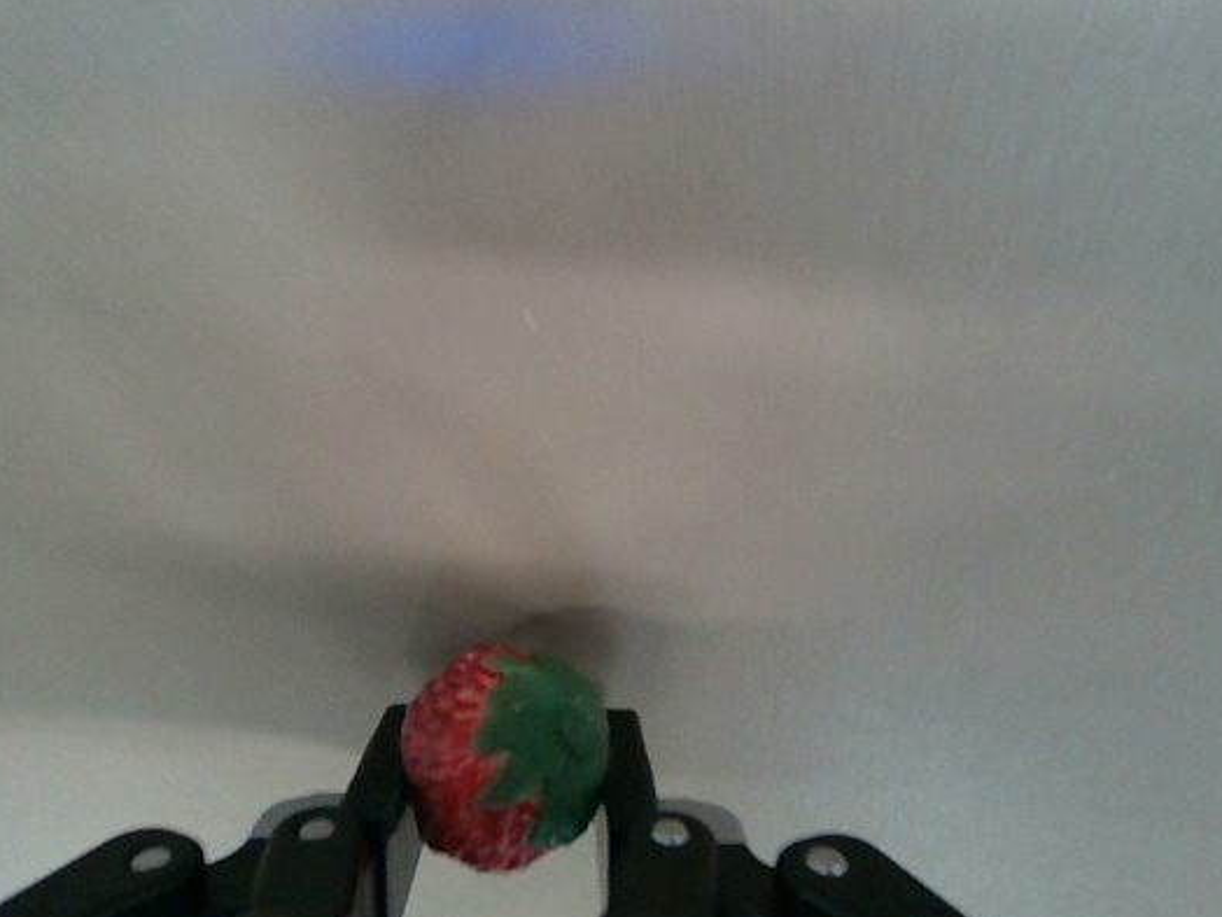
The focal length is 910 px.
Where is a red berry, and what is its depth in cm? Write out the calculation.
Location: (507, 759)
Opposite edges: (479, 869), (525, 652)
Size in pixels = √((525 − 479)² + (869 − 652)²) = 222 px
True size ≈ 3.0 cm
Depth = focal length × true size / size in pixels = 910 × 3.0 / 222 = 12.3 cm
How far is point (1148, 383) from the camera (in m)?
0.13
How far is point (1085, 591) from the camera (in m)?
0.14
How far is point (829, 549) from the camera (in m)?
0.14
